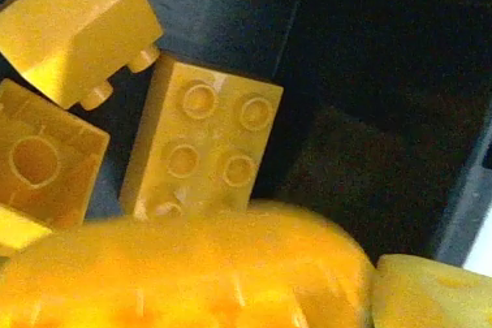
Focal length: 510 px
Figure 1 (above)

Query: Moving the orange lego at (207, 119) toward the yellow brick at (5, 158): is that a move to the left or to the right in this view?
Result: left
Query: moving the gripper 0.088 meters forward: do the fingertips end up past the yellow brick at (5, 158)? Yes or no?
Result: yes
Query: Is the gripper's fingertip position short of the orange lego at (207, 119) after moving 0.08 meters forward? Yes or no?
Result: no
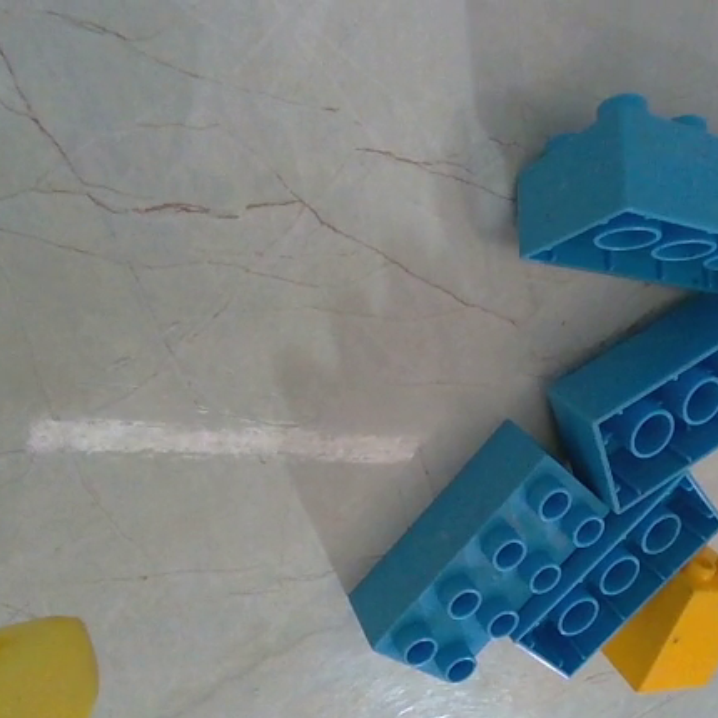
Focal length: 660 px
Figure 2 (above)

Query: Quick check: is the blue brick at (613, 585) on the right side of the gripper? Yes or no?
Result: yes
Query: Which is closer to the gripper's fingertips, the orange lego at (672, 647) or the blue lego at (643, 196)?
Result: the blue lego
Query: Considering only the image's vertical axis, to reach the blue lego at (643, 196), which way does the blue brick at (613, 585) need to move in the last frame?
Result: up
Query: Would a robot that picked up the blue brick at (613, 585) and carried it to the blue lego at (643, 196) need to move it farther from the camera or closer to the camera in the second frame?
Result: closer
